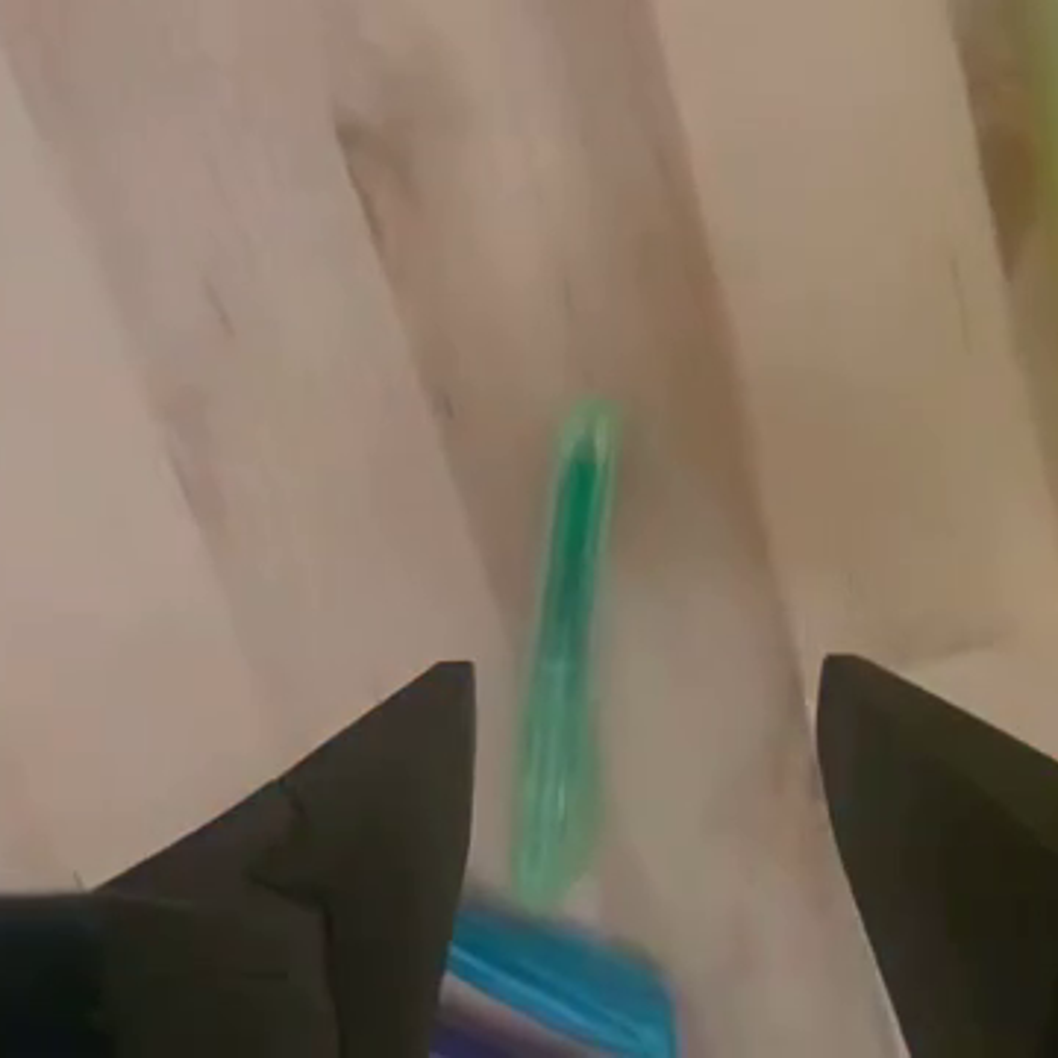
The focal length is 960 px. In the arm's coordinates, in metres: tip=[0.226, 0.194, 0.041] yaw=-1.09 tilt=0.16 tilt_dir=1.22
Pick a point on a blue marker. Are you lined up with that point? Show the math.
Blue marker: pixel (556, 988)
Going straight down, the gripper lands at: (661, 565)
Offset right in the picture ≈ -0.018 m
Offset up in the picture ≈ -0.083 m
Picture right, in the arm's axes = (cos(yaw), sin(yaw)) = (cos(-1.09), sin(-1.09)) = (0.462, -0.887)
Picture up, in the arm's axes = (-sin(yaw), cos(yaw)) = (0.887, 0.462)
Move = offset right · picture right + offset up · picture up = -0.018 · (0.462, -0.887) + (-0.083) · (0.887, 0.462) = (-0.082, -0.022) m
Goal = tip + move = (0.226, 0.194) + (-0.082, -0.022) = (0.144, 0.172) m
Distance to move = √((-0.082)² + (-0.022)²) = 0.085 m
Lined up (within 0.02 m)? 0.085 ≥ 0.02, so no
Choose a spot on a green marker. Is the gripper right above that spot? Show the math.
Green marker: pixel (568, 653)
Going straight down, the gripper lands at: (661, 565)
Offset right in the picture ≈ -0.016 m
Offset up in the picture ≈ -0.015 m
Picture right, in the arm's axes = (cos(yaw), sin(yaw)) = (cos(-1.09), sin(-1.09)) = (0.462, -0.887)
Picture up, in the arm's axes = (-sin(yaw), cos(yaw)) = (0.887, 0.462)
Move = offset right · picture right + offset up · picture up = -0.016 · (0.462, -0.887) + (-0.015) · (0.887, 0.462) = (-0.021, 0.007) m
Goal = tip + move = (0.226, 0.194) + (-0.021, 0.007) = (0.205, 0.201) m
Distance to move = √((-0.021)² + 0.007²) = 0.022 m
Lined up (within 0.02 m)? 0.022 ≥ 0.02, so no
